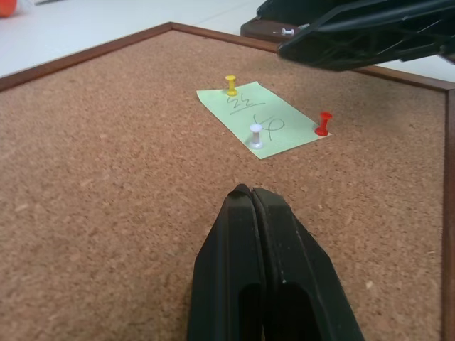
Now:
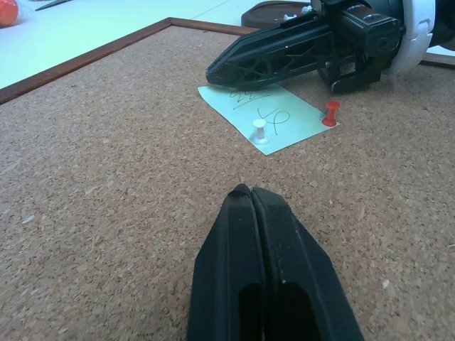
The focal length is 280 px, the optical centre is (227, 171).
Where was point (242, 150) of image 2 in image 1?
[237, 153]
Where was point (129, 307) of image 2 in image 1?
[121, 297]
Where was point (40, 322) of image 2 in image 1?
[30, 308]
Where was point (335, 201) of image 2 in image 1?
[324, 206]
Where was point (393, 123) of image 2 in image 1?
[381, 136]
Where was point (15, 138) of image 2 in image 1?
[10, 127]
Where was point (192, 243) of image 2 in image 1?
[185, 238]
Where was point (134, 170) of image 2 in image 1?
[131, 166]
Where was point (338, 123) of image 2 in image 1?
[329, 134]
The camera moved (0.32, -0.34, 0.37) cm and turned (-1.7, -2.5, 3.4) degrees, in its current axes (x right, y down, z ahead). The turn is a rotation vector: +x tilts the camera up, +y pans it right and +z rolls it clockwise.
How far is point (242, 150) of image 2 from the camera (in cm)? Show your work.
Match in image 1: (237, 153)
Lens distortion: small
With the camera's turn undone = (237, 153) rotated by (1.7, 2.5, -3.4) degrees = (248, 144)
Shift in x = 248 - 242 = 6 px, too small to triangulate
Estimated depth: about 13.9 cm
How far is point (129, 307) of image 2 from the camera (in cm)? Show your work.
Match in image 1: (121, 297)
Lens distortion: small
With the camera's turn undone = (121, 297) rotated by (1.7, 2.5, -3.4) degrees = (143, 291)
Shift in y = 291 - 307 = -16 px
Pixels from centre = 291 - 171 = 120 px
Depth = (focal length * move down - pixels from centre * move ahead) / shift = (280 * (-0.34) - 120 * 0.37) / (-16) = (-95.2 - 44.4) / (-16) = -139.6 / (-16) = 8.7 cm
